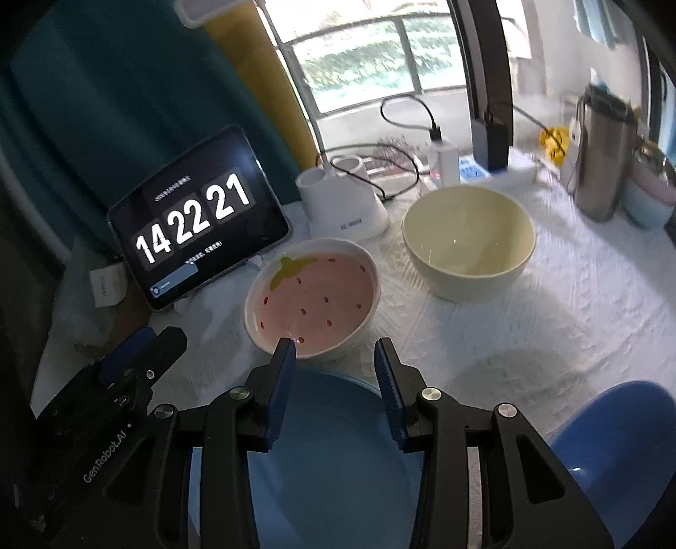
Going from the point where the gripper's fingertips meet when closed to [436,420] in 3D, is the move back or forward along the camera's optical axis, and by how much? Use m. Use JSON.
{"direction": "back", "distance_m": 0.065}

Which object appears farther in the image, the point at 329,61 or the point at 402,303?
the point at 329,61

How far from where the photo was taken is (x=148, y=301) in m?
0.319

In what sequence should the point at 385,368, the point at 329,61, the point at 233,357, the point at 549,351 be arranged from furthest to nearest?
the point at 329,61 → the point at 233,357 → the point at 549,351 → the point at 385,368

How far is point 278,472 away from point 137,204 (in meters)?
0.374

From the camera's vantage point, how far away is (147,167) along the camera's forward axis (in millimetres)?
290

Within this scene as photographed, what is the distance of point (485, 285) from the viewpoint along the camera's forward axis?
6.49 inches

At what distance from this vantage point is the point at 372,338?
22.8 centimetres

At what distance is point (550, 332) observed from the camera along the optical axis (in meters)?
0.168

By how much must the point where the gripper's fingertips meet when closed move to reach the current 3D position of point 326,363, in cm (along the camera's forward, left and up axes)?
(9.6, 0.8, -4.3)

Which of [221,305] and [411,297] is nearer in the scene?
[411,297]

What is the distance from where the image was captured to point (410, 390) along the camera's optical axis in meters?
0.079

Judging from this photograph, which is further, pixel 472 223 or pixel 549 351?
pixel 472 223

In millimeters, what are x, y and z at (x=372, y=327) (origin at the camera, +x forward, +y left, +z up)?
(236, -35, -48)

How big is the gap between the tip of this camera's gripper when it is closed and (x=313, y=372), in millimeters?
61

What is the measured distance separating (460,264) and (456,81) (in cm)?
201.5

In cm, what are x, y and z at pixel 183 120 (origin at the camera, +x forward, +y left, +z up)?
(26.1, 20.5, 21.1)

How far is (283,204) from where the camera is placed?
0.404 meters

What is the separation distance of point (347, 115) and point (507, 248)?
168.8cm

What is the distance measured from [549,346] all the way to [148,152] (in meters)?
0.535

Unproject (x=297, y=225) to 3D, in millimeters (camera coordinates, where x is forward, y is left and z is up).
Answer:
(371, 54, 73)

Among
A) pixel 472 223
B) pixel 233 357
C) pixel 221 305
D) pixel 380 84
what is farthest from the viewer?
pixel 380 84

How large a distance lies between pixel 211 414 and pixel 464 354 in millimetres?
195

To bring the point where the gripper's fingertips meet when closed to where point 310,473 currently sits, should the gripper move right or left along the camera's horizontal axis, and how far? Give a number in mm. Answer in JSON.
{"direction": "left", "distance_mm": 20}

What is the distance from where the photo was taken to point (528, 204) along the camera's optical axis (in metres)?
0.263

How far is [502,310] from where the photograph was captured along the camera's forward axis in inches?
7.90
